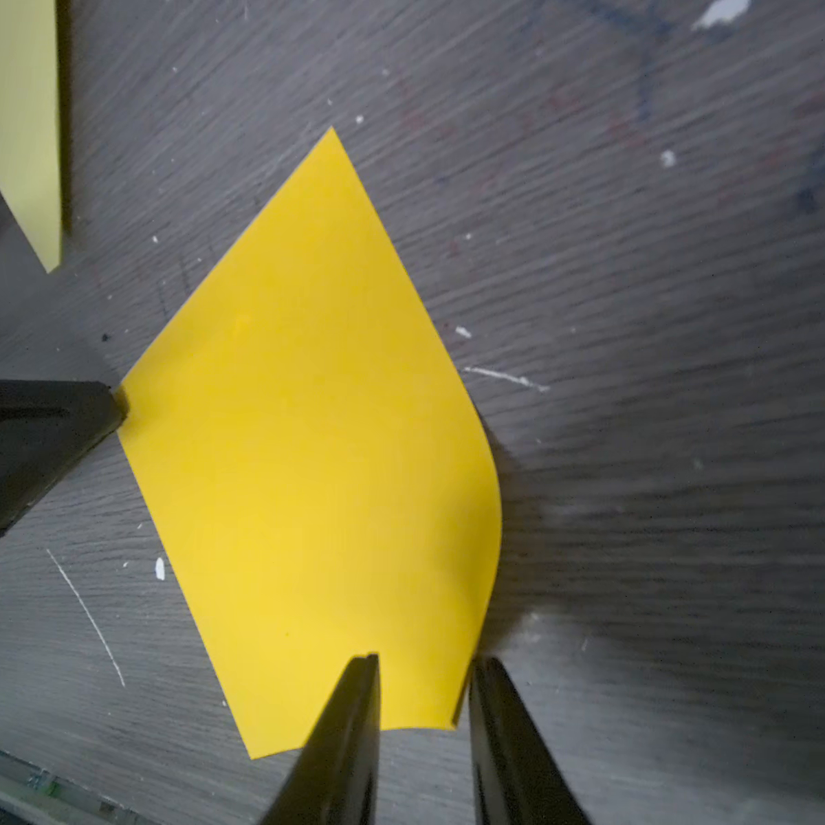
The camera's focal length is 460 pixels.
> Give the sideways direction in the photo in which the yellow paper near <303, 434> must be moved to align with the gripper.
Right
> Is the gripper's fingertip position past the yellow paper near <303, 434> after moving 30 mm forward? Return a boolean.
False
